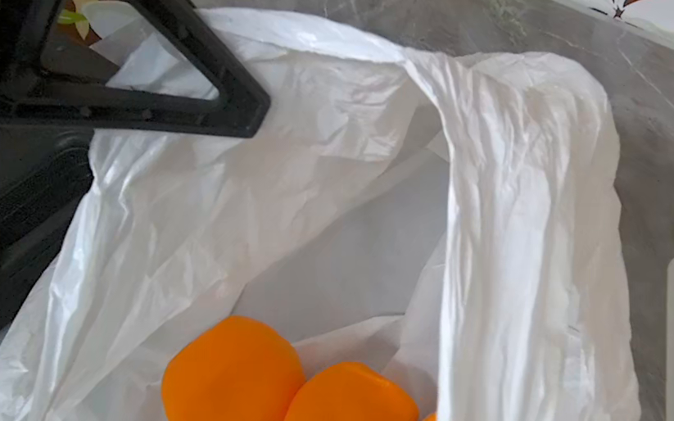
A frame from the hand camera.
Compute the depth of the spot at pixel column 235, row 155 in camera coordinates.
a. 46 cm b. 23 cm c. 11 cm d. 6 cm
b. 23 cm
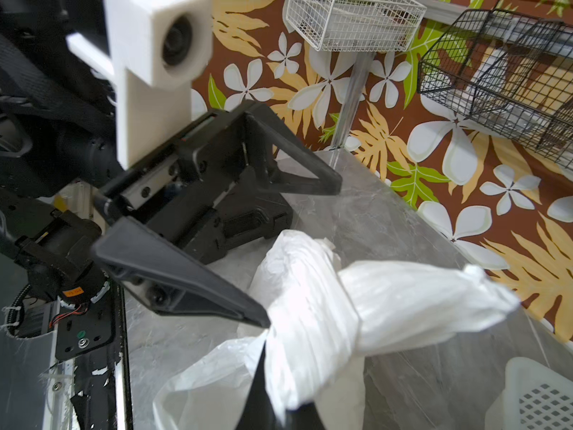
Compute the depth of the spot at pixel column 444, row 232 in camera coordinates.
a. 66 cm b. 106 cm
a. 66 cm
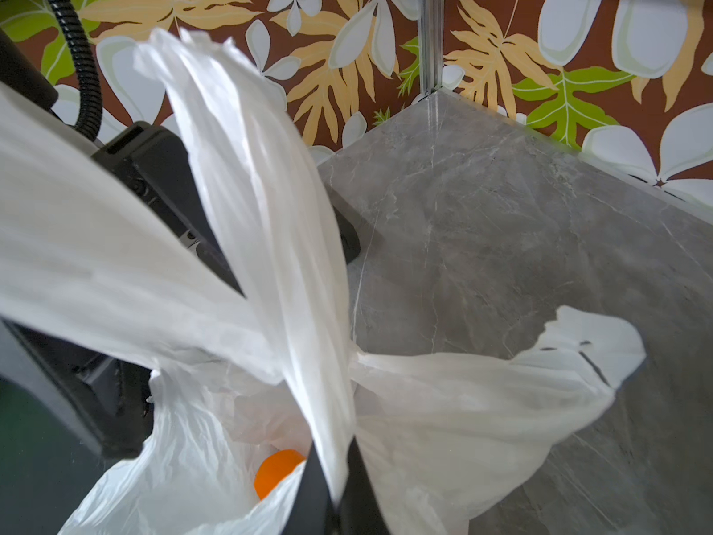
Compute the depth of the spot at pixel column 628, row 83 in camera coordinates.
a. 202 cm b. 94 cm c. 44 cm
c. 44 cm
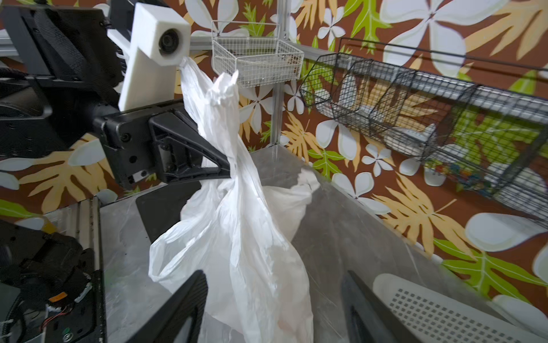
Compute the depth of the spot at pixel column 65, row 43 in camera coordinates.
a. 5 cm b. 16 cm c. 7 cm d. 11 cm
b. 16 cm
